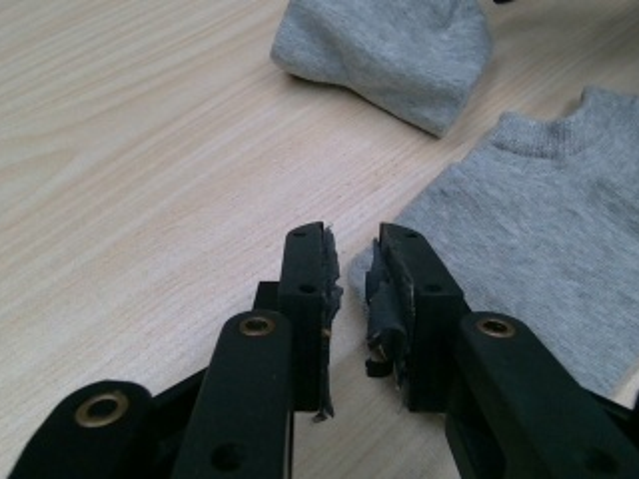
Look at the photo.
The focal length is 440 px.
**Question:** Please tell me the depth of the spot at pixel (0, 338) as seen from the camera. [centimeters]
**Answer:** 13.3 centimeters

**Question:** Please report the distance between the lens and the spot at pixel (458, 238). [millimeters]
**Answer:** 145 millimeters

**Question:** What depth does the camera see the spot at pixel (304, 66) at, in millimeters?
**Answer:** 182 millimeters

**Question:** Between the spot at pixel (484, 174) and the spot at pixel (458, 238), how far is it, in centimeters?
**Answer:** 2.5 centimeters

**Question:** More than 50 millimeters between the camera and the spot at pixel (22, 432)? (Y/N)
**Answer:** Y

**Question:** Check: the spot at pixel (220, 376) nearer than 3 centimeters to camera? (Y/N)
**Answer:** N

